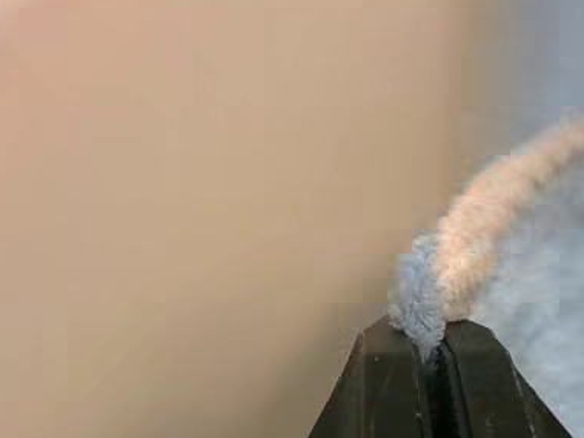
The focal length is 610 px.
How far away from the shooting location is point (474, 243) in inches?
3.57

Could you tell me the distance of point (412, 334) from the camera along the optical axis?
0.080 meters

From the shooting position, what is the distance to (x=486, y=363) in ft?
0.237

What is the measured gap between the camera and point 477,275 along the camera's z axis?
0.300 ft

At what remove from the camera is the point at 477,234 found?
0.298 ft

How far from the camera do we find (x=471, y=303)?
0.095 meters

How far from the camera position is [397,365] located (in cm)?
7.1

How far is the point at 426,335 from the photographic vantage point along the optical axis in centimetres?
8.0
